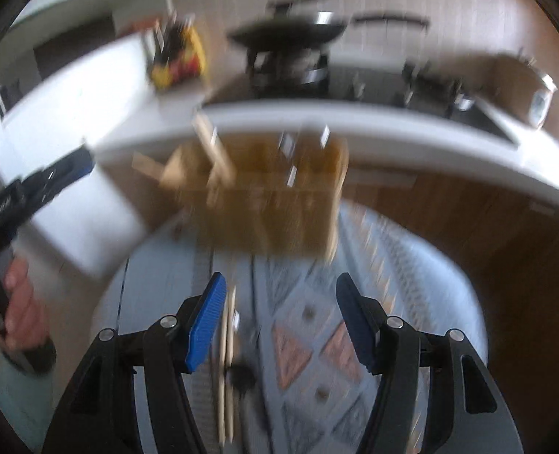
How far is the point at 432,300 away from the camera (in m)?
0.238

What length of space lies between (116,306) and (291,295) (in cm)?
29.5

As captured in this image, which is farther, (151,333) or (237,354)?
(237,354)

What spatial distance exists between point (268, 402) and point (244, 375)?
0.149 feet

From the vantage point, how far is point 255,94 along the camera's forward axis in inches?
16.71

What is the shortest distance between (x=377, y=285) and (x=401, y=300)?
0.129 feet

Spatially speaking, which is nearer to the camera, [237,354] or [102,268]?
[237,354]

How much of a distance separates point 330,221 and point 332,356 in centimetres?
15.6

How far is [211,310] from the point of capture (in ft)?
0.303

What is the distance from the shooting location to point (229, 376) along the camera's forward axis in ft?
0.733

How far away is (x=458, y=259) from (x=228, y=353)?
0.655 metres

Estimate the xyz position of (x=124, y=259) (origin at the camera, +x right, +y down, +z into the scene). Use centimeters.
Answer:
(-51.7, 11.1, 61.7)

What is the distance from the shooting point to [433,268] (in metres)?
0.263

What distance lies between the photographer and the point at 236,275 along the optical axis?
0.998 feet

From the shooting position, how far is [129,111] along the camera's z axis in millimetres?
533

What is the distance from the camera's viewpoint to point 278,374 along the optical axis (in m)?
0.221

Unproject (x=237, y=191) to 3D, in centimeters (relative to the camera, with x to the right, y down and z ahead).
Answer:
(-4.0, -3.4, 21.1)

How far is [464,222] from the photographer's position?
1.324 ft

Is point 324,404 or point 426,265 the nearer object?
point 324,404

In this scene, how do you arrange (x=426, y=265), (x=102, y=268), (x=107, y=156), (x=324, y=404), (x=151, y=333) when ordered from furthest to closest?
(x=102, y=268) > (x=107, y=156) > (x=426, y=265) > (x=324, y=404) > (x=151, y=333)

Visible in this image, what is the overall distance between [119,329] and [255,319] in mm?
232

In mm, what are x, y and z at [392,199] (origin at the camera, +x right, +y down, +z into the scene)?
(223, -53, 404)

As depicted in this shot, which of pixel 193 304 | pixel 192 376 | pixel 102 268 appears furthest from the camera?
pixel 102 268
